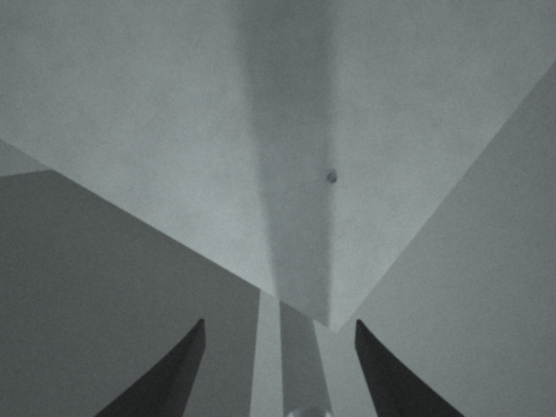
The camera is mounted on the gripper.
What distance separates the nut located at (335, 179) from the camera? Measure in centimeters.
41.2 cm
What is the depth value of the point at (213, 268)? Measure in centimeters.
106.3 cm
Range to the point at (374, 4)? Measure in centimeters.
36.6 cm
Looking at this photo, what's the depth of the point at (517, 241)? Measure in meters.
1.176 m
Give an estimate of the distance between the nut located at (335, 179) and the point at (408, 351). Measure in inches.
48.1 in
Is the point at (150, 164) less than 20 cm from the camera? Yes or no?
no
